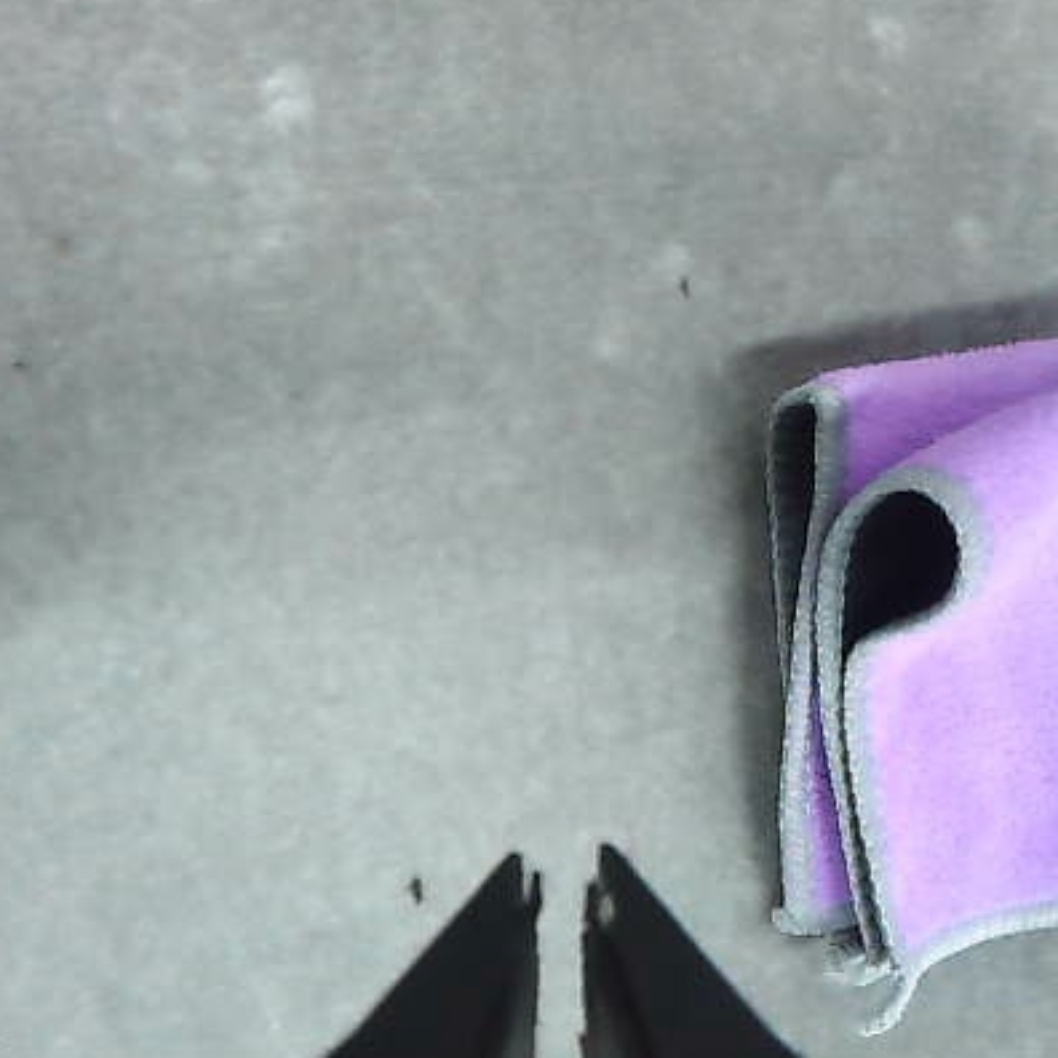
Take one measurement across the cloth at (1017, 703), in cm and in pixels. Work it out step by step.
Real size ≈ 13.0 cm
Edge pixels: (1013, 345), (1020, 928)
Size in the image = √((1020 - 1013)² + (928 - 345)²) = 583 px
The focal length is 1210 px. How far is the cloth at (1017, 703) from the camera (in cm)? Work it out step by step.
Distance from the camera = focal length × real size / size in the image = 1210 × 13.0 / 583 = 27.0 cm
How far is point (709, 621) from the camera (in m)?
0.246
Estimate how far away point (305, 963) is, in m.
0.217
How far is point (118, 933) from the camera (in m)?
0.203
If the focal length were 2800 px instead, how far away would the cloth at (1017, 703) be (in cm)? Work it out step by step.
Distance from the camera = focal length × real size / size in the image = 2800 × 13.0 / 583 = 62.4 cm
